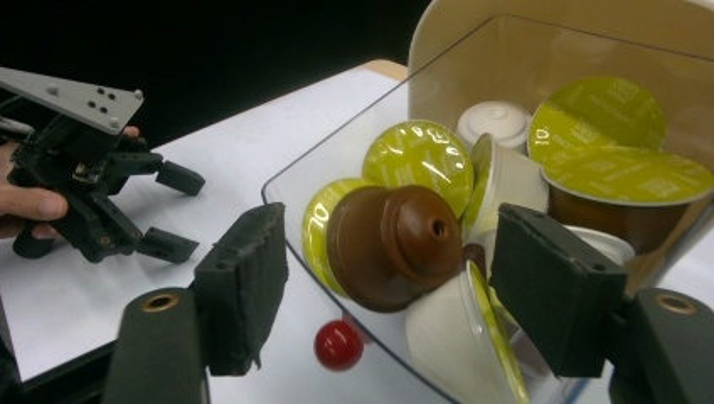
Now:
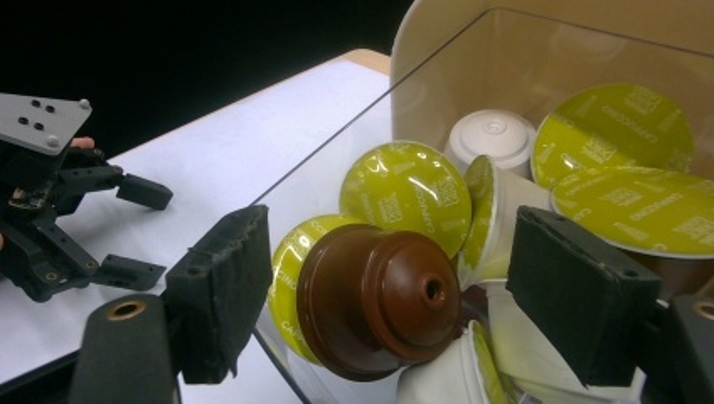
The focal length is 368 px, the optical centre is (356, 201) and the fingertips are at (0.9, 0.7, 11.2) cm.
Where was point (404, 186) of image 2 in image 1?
[418, 157]
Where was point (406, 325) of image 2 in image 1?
[417, 255]
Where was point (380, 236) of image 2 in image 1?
[395, 188]
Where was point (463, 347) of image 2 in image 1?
[462, 279]
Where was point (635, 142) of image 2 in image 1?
[616, 125]
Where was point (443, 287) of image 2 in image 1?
[446, 226]
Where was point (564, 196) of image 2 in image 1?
[553, 166]
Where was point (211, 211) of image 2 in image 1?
[238, 198]
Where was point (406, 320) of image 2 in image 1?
[417, 250]
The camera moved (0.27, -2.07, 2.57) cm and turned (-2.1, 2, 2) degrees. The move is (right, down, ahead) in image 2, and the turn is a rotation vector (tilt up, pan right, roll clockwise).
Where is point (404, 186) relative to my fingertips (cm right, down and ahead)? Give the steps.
Match in image 1: (418, 157)
Lens distortion: small
With the camera's turn undone = (418, 157) rotated by (2.1, -2, -2) degrees = (403, 142)
Shift in y = 142 - 186 = -44 px
Pixels from centre = 142 - 201 = -59 px
Depth = (focal length · move down - pixels from centre · move ahead) / shift = (368 · (-2.07) - (-59) · 2.57) / (-44) = (-761.76 - (-151.63)) / (-44) = -610.13 / (-44) = 13.9 cm
Right of the camera = (x - centre x) · depth / focal length = (404 - 356) · 13.9 / 368 = 1.8 cm
Down from the camera = (y - centre y) · depth / focal length = (186 - 201) · 13.9 / 368 = -0.6 cm
Offset = (right, down, depth) - fingertips = (1.8, -0.6, 13.9) - (0.9, 0.7, 11.2) = (0.9, -1.3, 2.7) cm
Would closing now pinch that exact spot? no
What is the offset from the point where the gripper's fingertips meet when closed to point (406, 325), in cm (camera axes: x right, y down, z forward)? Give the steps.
Match in image 1: (417, 255)
Lens distortion: small
With the camera's turn undone = (417, 255) rotated by (2.1, -2, -2) degrees = (405, 239)
Shift in y = 239 - 325 = -86 px
Pixels from centre = 239 - 201 = 38 px
Depth = (focal length · move down - pixels from centre · move ahead) / shift = (368 · (-2.07) - 38 · 2.57) / (-86) = (-761.76 - 97.66) / (-86) = -859.42 / (-86) = 10.0 cm
Right of the camera = (x - centre x) · depth / focal length = (406 - 356) · 10.0 / 368 = 1.4 cm
Down from the camera = (y - centre y) · depth / focal length = (325 - 201) · 10.0 / 368 = 3.4 cm
Offset = (right, down, depth) - fingertips = (1.4, 3.4, 10.0) - (0.9, 0.7, 11.2) = (0.5, 2.7, -1.2) cm
Would closing now pinch that exact spot? no
